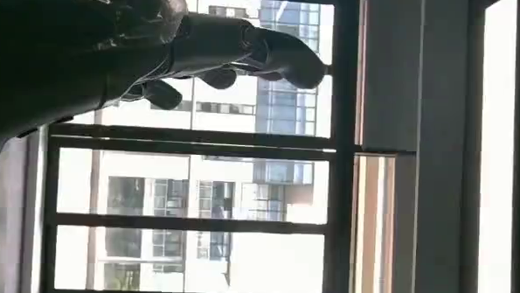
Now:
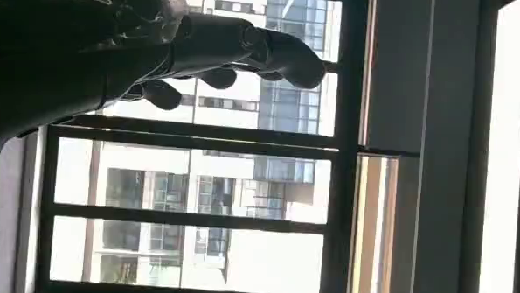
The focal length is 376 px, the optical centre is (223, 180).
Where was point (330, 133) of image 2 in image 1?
[327, 134]
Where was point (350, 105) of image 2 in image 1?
[345, 106]
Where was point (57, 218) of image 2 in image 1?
[59, 227]
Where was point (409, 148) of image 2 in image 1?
[405, 147]
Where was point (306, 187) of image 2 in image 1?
[305, 188]
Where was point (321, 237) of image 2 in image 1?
[322, 237]
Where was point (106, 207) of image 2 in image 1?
[107, 215]
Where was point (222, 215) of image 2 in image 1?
[223, 219]
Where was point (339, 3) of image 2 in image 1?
[331, 6]
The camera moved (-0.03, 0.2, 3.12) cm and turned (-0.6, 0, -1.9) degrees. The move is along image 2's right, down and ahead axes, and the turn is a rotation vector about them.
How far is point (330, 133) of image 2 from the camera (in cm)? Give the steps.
Same point in image 1: (327, 134)
Lens distortion: small
Without the rotation = (327, 134) rotated by (0.6, 0, 1.9) degrees = (329, 133)
Parallax in x = 329 - 330 = -1 px, too small to triangulate
Depth ≈ 271.5 cm
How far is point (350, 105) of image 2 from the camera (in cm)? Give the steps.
Same point in image 1: (345, 106)
Lens distortion: small
Without the rotation = (345, 106) rotated by (0.6, 0, 1.9) degrees = (348, 106)
Parallax in x = 348 - 350 = -2 px, too small to triangulate
Depth ≈ 268.8 cm
